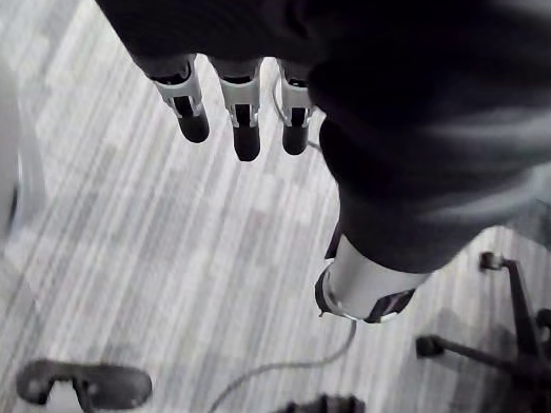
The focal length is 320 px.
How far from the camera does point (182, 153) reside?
605 millimetres

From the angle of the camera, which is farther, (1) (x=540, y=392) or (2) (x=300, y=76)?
(1) (x=540, y=392)

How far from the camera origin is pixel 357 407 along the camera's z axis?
70.8 centimetres

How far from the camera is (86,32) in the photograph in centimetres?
54.5

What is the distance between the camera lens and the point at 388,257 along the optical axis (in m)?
0.087

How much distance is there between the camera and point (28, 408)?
49.7 cm

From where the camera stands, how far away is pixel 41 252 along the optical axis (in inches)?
20.23

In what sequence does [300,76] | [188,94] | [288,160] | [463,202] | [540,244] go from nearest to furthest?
[463,202], [300,76], [188,94], [288,160], [540,244]

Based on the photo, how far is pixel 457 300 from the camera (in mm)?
894

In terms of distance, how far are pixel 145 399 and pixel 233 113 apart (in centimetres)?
58.5

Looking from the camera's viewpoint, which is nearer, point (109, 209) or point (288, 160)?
point (109, 209)

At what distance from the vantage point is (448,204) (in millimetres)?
67

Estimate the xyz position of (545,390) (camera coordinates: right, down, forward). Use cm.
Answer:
(66.4, 45.2, 77.8)

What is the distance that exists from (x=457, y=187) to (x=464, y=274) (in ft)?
3.295

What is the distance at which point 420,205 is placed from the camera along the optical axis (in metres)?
0.068

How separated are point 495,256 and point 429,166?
1.070 m

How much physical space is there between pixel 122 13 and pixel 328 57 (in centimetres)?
4.7

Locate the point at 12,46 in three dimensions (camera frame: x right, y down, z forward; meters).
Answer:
(-0.414, -0.251, 0.506)

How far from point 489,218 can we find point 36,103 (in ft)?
2.099

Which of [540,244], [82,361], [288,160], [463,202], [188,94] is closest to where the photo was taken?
[463,202]

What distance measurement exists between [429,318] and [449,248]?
2.918ft

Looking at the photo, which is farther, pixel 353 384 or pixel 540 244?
pixel 540 244

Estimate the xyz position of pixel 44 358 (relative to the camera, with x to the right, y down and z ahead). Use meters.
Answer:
(-0.356, 0.235, 0.509)
